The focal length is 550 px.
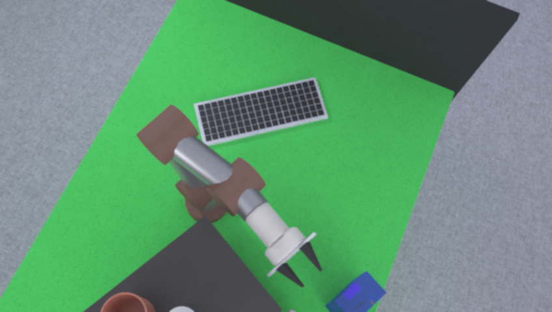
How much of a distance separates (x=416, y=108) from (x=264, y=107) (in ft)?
1.437

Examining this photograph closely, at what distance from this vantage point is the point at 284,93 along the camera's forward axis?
155.7 cm

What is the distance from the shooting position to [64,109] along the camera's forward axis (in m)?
2.477

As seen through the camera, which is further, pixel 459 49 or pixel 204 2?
pixel 204 2

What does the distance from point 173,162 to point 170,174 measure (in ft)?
1.046

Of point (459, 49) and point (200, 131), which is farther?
point (200, 131)

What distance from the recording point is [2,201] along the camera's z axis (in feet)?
7.631

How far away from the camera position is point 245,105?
154.3 centimetres

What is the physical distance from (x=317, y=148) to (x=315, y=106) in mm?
123

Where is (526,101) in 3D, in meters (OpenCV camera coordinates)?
(1.183, -0.260, 2.588)

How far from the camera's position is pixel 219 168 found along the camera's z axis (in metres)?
1.139

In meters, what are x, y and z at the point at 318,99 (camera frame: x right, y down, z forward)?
(0.121, -0.162, 1.555)

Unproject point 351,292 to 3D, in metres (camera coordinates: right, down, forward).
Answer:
(0.168, 0.306, 1.222)

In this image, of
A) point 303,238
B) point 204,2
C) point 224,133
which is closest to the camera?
point 303,238

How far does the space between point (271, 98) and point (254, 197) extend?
1.598 ft

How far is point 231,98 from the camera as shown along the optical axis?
5.068 ft

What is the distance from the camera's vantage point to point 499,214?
2399 millimetres

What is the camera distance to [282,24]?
1651 millimetres

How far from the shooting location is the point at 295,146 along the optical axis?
59.96 inches

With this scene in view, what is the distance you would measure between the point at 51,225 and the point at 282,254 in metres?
0.676

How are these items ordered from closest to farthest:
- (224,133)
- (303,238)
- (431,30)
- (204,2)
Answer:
(303,238)
(431,30)
(224,133)
(204,2)

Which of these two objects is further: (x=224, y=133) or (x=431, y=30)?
(x=224, y=133)

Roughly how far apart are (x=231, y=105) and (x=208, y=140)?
120 mm
